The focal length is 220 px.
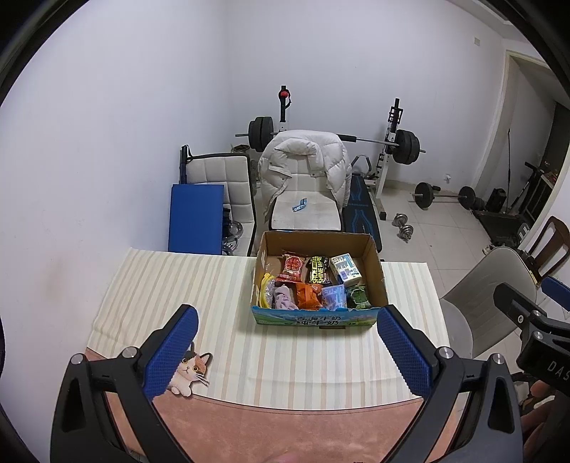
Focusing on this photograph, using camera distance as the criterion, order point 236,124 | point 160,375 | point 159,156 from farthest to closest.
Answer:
point 236,124 > point 159,156 > point 160,375

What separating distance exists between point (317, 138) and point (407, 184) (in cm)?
166.5

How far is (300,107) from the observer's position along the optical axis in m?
1.950

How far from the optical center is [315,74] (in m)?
1.682

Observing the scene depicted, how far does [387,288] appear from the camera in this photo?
0.634 meters

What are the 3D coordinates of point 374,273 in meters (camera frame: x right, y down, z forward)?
(0.262, 0.105, 0.587)

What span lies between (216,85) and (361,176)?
5.905ft

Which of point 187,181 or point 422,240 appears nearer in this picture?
point 187,181

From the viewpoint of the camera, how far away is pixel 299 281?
2.075 ft

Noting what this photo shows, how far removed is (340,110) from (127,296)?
2.316 metres

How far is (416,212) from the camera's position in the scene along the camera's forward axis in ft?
7.042

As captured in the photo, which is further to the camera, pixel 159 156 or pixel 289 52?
pixel 289 52

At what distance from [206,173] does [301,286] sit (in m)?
0.928

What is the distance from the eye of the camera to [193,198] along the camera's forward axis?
1113 millimetres

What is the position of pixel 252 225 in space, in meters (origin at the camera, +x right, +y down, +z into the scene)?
(-0.188, -0.069, 1.293)

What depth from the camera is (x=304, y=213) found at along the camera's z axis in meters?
1.508

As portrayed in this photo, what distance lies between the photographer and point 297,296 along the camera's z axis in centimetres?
59.4
